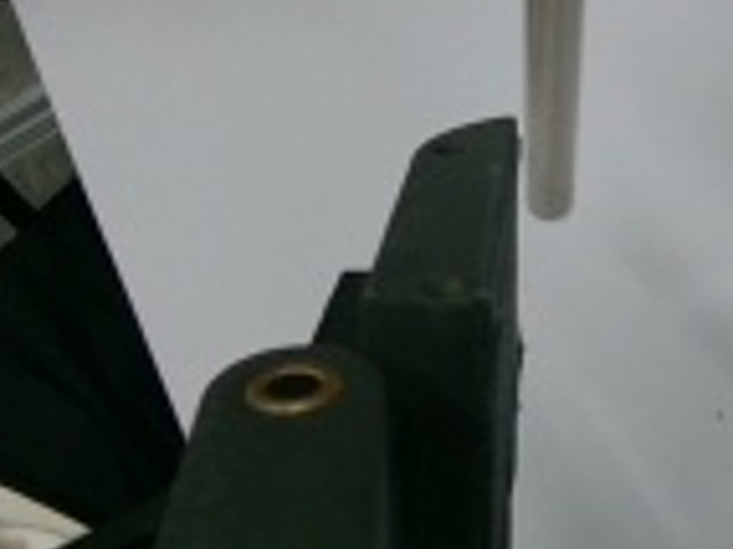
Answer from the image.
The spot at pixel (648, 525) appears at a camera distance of 149 mm.
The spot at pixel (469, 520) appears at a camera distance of 80 mm.
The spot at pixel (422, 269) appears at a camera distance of 78 mm.
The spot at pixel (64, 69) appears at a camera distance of 266 mm.
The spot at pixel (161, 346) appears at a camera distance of 205 mm.
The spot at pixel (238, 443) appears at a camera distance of 68 mm.
